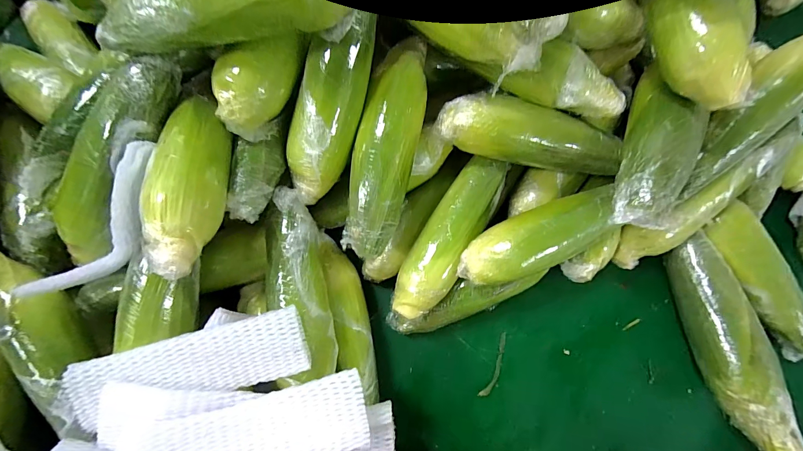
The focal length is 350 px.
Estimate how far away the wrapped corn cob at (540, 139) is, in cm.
37.1
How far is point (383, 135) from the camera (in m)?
0.327
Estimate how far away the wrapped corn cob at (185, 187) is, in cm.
29.9
